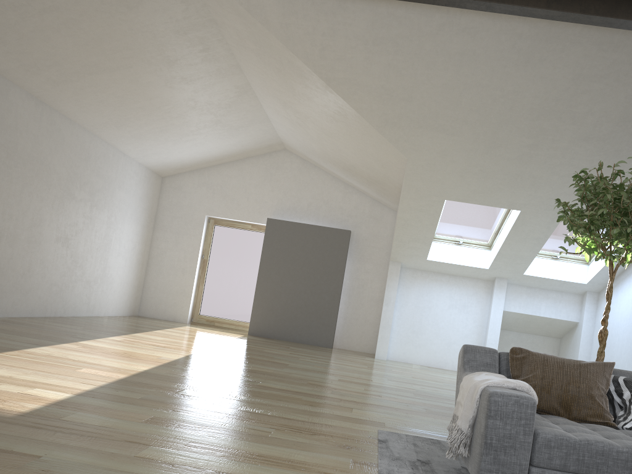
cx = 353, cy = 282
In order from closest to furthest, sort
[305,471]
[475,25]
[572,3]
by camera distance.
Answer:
[305,471] → [572,3] → [475,25]

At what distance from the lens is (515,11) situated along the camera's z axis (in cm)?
462

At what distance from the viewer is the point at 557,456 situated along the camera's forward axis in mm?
2249

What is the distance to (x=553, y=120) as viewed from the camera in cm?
594

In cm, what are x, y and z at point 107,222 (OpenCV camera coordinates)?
(-405, -98, 899)

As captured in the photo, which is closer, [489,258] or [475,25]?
[475,25]

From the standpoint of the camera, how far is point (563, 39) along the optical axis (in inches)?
197

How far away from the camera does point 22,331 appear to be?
582 centimetres

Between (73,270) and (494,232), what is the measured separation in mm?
6553

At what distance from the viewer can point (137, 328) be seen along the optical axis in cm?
823

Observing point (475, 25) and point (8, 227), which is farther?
point (8, 227)

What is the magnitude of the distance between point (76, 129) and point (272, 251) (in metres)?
3.87

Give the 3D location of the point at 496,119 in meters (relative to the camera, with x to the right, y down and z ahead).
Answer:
(1.58, -1.80, 6.06)

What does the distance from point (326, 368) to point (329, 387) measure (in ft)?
5.08

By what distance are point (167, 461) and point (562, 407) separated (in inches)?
75.3

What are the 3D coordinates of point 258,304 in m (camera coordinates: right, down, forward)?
(-1.79, 0.42, 10.31)

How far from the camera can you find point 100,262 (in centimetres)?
899

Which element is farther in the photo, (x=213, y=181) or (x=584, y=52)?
(x=213, y=181)

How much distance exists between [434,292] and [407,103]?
427cm

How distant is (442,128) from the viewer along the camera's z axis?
20.8ft

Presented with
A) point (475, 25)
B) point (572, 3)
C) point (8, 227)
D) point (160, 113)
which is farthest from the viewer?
point (160, 113)

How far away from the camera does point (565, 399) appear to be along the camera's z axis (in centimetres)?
277

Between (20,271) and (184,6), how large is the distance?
3.96m
